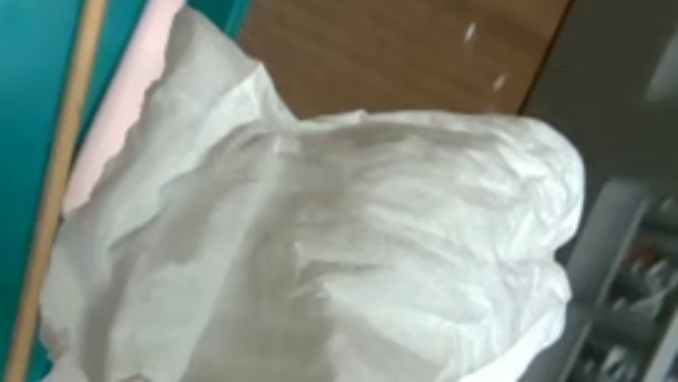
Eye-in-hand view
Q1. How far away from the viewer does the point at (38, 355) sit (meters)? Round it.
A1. It's about 0.27m away.

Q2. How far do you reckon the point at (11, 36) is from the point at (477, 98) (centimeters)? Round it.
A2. roughly 21cm

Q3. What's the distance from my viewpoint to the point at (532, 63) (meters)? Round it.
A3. It's about 0.39m away.

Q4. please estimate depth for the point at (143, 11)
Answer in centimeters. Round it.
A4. Depth: 28cm.

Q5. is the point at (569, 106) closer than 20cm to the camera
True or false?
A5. False

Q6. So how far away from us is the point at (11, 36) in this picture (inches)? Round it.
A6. The depth is 10in.

